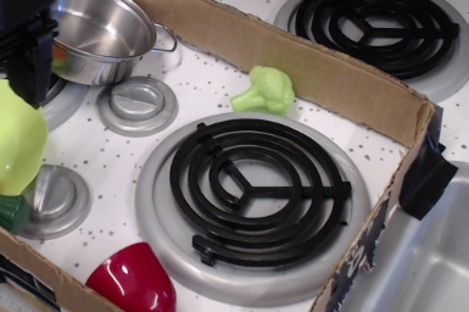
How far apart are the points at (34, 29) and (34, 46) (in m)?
0.01
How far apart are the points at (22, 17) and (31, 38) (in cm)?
1.9
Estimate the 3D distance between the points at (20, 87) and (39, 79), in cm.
2.4
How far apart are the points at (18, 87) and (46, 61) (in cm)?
3.5
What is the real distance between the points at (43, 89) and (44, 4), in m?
0.05
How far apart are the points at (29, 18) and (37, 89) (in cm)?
4.1
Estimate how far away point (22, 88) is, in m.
0.43
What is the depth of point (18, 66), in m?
0.42
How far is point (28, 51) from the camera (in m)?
0.40
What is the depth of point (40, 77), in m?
0.41
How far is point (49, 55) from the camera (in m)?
0.41
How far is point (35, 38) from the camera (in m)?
0.40
